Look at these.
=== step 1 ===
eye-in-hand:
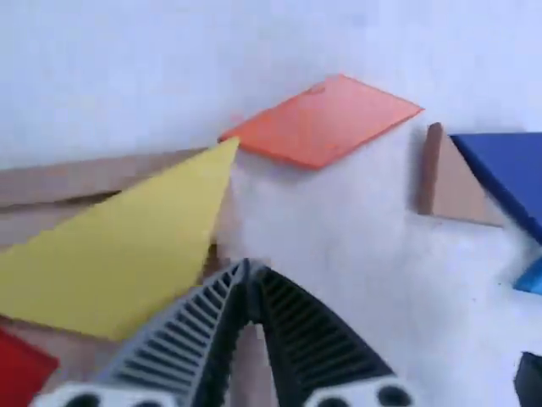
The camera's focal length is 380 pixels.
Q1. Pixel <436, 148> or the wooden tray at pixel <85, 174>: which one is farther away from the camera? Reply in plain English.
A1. Out of pixel <436, 148> and the wooden tray at pixel <85, 174>, the one further from the camera is pixel <436, 148>.

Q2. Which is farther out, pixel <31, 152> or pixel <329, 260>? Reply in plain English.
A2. Between pixel <31, 152> and pixel <329, 260>, the more distant from the lens is pixel <329, 260>.

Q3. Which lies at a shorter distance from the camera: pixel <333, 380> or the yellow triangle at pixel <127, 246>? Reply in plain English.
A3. Comparing how far pixel <333, 380> and the yellow triangle at pixel <127, 246> are from the camera, the nearer is pixel <333, 380>.

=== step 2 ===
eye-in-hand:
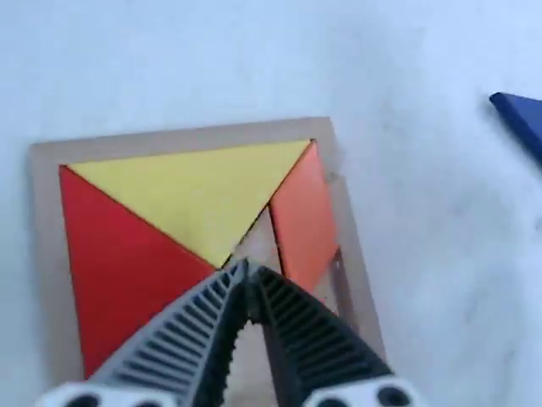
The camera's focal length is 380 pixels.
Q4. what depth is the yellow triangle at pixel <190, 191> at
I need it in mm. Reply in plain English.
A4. The camera sees the yellow triangle at pixel <190, 191> at a depth of 145 mm.

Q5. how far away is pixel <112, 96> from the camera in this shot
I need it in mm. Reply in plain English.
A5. In camera coordinates, pixel <112, 96> has a depth of 156 mm.

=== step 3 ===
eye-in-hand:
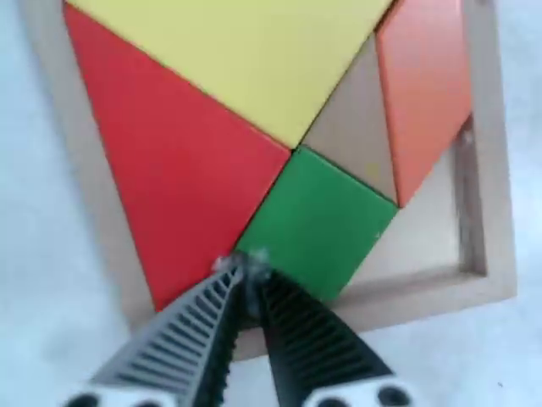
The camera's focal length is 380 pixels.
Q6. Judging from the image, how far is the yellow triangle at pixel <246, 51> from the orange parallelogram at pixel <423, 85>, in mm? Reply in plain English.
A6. The actual distance between the yellow triangle at pixel <246, 51> and the orange parallelogram at pixel <423, 85> is close to 47 mm.

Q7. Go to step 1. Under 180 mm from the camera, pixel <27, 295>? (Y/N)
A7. Y

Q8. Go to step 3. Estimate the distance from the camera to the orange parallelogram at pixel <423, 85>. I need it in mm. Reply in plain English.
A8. The orange parallelogram at pixel <423, 85> lies at roughly 101 mm from the camera.

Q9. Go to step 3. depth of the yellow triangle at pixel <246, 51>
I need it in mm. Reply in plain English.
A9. The range from the camera to the yellow triangle at pixel <246, 51> is 96 mm.

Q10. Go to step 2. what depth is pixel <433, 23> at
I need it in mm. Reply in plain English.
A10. Pixel <433, 23> sits 196 mm from the camera.

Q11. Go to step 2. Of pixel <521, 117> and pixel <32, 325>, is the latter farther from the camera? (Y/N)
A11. N

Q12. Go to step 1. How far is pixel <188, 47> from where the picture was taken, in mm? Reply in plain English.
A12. Pixel <188, 47> is at a depth of 126 mm.

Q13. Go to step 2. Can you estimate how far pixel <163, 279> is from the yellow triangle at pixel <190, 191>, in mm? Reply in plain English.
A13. The yellow triangle at pixel <190, 191> and pixel <163, 279> sit about 34 mm from each other.

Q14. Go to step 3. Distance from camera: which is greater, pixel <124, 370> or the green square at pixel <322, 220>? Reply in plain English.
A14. Ranking pixel <124, 370> and the green square at pixel <322, 220> by depth, the farther comes out as the green square at pixel <322, 220>.

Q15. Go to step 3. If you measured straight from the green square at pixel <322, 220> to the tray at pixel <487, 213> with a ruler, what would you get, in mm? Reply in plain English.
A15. As the crow flies, the green square at pixel <322, 220> to the tray at pixel <487, 213> is 50 mm.

